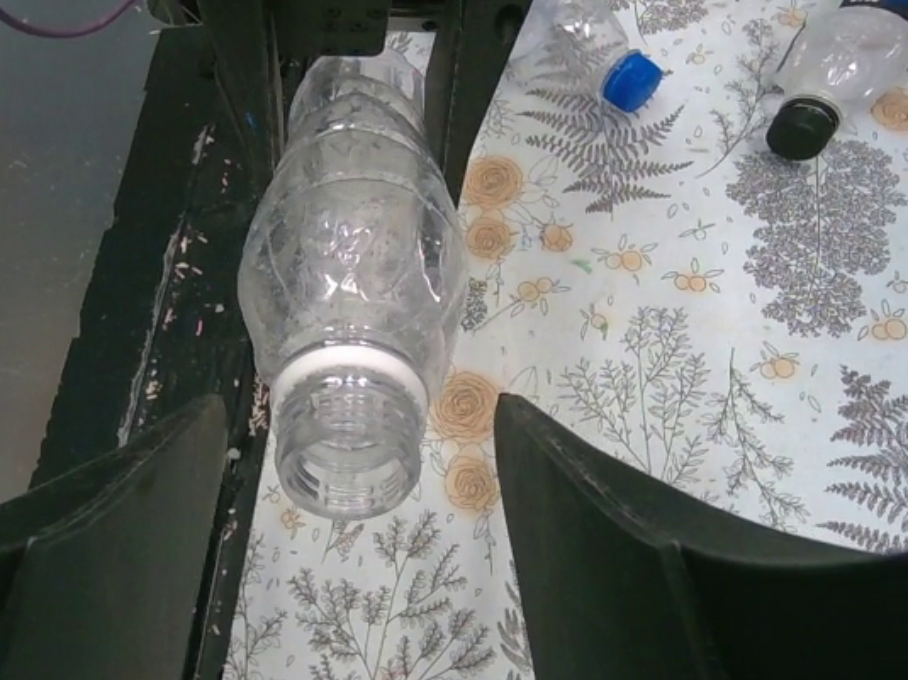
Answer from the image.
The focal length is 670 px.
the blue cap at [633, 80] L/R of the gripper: Right
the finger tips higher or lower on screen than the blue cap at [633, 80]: Lower
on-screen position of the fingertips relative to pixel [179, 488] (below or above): Above
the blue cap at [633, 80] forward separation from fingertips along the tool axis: 26.8 cm
